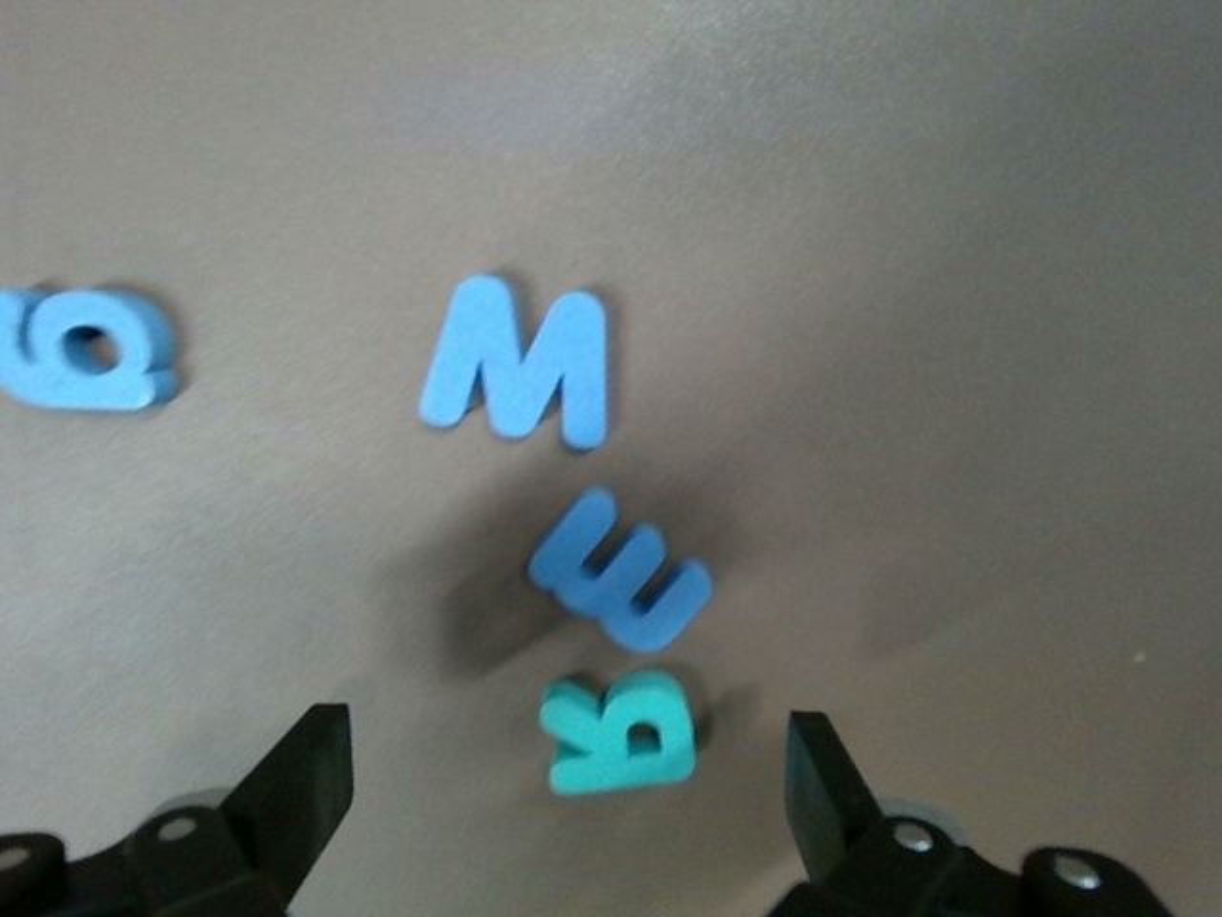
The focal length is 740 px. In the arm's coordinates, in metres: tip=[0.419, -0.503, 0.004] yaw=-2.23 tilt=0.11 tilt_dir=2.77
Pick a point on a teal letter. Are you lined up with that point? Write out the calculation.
Teal letter: pixel (617, 734)
Spot straight below the gripper: (571, 737)
Offset right in the image ≈ 0.010 m
Offset up in the image ≈ 0.000 m
Image right, in the arm's axes = (cos(yaw), sin(yaw)) = (cos(-2.23), sin(-2.23)) = (-0.612, -0.790)
Image up, in the arm's axes = (-sin(yaw), cos(yaw)) = (0.790, -0.612)
Move = offset right × image right + offset up × image up = 0.010 × (-0.612, -0.790) + 0.000 × (0.790, -0.612) = (-0.006, -0.008) m
Target = tip + move = (0.419, -0.503) + (-0.006, -0.008) = (0.413, -0.511) m
Length of the move = √((-0.006)² + (-0.008)²) = 0.010 m
Lined up (within 0.02 m)? 0.010 < 0.02, so yes
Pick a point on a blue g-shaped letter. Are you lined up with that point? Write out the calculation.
Blue g-shaped letter: pixel (81, 350)
Spot straight below the gripper: (571, 737)
Offset right in the image ≈ -0.097 m
Offset up in the image ≈ 0.089 m
Image right, in the arm's axes = (cos(yaw), sin(yaw)) = (cos(-2.23), sin(-2.23)) = (-0.612, -0.790)
Image up, in the arm's axes = (-sin(yaw), cos(yaw)) = (0.790, -0.612)
Move = offset right × image right + offset up × image up = -0.097 × (-0.612, -0.790) + 0.089 × (0.790, -0.612) = (0.130, 0.022) m
Target = tip + move = (0.419, -0.503) + (0.130, 0.022) = (0.549, -0.481) m
Length of the move = √(0.130² + 0.022²) = 0.132 m
Lined up (within 0.02 m)? 0.132 ≥ 0.02, so no
